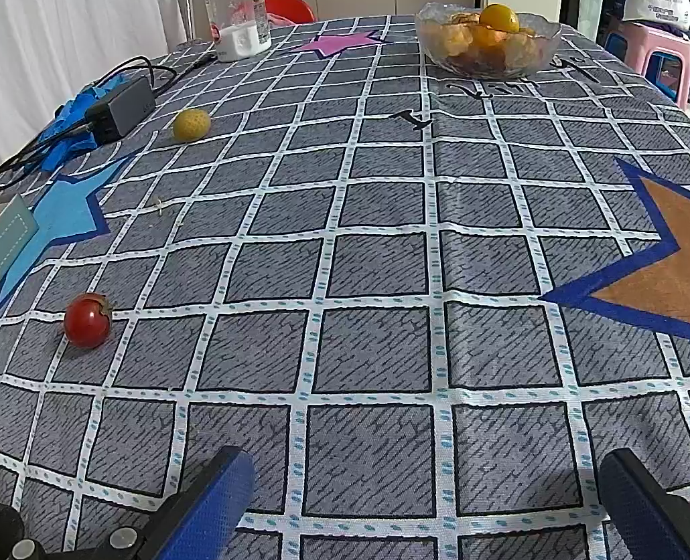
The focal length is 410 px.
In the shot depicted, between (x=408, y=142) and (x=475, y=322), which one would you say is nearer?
(x=475, y=322)

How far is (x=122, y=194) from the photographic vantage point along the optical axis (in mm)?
246

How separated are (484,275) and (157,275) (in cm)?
14.4

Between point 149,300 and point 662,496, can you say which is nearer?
point 662,496

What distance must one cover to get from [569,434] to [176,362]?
0.136 metres

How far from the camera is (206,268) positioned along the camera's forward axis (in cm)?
17.4

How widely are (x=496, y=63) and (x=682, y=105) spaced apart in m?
1.609

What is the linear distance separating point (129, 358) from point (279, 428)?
0.075 m

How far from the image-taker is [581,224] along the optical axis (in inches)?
6.30

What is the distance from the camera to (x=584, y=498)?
0.087m

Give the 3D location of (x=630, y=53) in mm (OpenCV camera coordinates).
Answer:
(1007, -920, 1113)

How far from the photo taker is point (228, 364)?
0.138 metres

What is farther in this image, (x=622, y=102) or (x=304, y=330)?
(x=622, y=102)

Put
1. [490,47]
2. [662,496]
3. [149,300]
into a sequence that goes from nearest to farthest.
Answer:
1. [662,496]
2. [149,300]
3. [490,47]

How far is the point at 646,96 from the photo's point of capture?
245 millimetres

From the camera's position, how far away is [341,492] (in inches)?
4.04

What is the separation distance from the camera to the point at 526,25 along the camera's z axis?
291 millimetres

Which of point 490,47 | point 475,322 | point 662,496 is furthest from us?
point 490,47

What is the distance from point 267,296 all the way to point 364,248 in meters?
0.043

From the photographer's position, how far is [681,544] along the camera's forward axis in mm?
44

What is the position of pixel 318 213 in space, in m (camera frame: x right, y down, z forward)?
(-0.013, -0.030, 0.187)

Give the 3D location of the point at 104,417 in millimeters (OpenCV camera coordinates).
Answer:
(-94, 47, 131)

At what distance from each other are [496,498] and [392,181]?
5.84 inches
